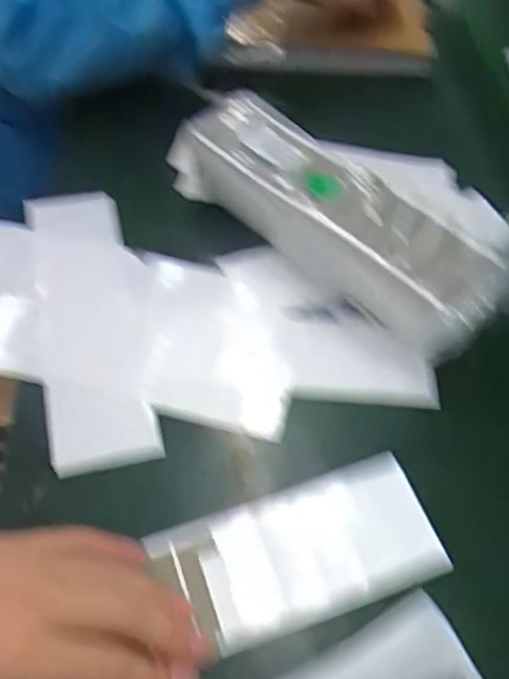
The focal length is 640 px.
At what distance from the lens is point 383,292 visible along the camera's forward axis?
1.294ft

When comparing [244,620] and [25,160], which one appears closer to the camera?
[244,620]

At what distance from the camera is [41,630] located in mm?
260

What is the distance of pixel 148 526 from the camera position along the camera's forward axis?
0.331 m

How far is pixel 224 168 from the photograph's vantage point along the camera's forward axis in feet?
1.490

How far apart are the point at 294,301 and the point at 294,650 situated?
215mm

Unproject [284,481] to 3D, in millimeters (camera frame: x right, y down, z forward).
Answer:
(16, 78, 351)

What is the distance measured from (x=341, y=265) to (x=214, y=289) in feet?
0.290

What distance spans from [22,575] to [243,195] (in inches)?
11.30

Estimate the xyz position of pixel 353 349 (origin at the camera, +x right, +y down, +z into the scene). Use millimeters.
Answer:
(62, 7, 398)

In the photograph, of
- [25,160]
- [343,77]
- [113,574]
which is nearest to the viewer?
[113,574]

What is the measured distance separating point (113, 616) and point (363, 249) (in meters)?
0.248

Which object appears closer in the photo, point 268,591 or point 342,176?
point 268,591

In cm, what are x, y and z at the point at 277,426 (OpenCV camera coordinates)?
(1.4, 5.1, 37.6)

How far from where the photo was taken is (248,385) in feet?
1.278

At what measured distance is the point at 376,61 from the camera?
58.4 centimetres

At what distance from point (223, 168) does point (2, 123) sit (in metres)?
0.314

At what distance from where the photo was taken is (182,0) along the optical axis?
516 mm

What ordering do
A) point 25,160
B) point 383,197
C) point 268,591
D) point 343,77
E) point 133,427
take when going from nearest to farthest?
point 268,591
point 133,427
point 383,197
point 343,77
point 25,160

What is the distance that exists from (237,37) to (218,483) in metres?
0.478

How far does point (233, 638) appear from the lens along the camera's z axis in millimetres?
303

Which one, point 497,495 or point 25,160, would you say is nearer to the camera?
point 497,495

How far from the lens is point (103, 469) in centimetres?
35.0
